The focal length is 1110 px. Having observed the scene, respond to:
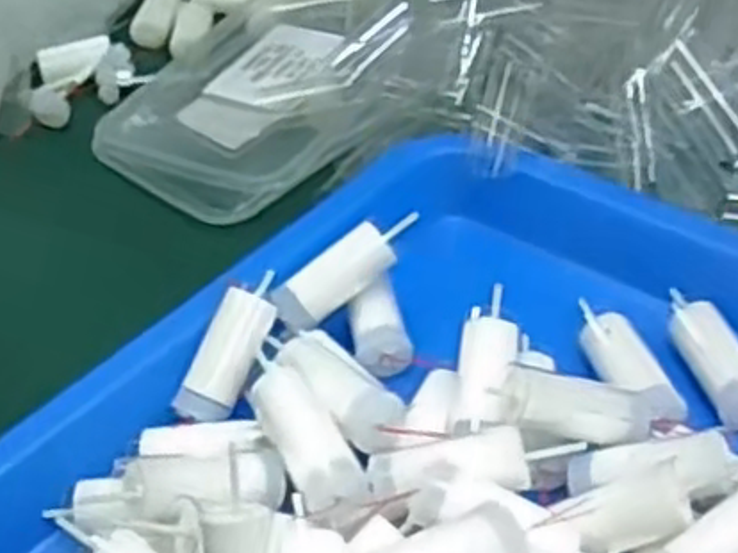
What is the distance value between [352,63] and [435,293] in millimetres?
134

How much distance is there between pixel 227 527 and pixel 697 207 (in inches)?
9.61

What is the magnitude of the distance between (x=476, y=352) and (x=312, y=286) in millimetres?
71

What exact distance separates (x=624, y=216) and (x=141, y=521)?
9.15 inches

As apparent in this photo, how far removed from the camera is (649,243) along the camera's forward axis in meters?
0.450

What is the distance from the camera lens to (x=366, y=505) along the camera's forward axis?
13.26 inches

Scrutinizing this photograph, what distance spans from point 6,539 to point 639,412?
0.211m

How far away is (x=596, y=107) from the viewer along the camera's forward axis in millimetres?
478

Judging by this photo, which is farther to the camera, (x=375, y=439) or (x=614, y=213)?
(x=614, y=213)

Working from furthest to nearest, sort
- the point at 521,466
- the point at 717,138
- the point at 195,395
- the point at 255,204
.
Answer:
the point at 255,204 → the point at 717,138 → the point at 195,395 → the point at 521,466

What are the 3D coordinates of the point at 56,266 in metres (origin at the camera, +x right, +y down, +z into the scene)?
(-0.134, -0.004, 0.474)

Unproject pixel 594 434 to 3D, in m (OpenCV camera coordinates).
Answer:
(0.073, 0.051, 0.364)

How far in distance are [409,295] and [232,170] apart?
10.3 cm

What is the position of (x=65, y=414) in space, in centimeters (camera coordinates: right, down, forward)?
(-10.3, 4.7, 37.8)

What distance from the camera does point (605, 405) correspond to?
37.1cm

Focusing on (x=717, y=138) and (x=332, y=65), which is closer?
(x=717, y=138)

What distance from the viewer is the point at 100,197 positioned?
483 mm

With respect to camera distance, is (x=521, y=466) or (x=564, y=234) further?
(x=564, y=234)

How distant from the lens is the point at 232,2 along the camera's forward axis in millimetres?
647

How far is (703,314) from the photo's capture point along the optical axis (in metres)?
0.408

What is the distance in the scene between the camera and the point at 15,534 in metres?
0.363

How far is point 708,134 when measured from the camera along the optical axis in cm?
44.9

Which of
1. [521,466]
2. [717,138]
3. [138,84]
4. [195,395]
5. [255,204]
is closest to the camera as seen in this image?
[521,466]
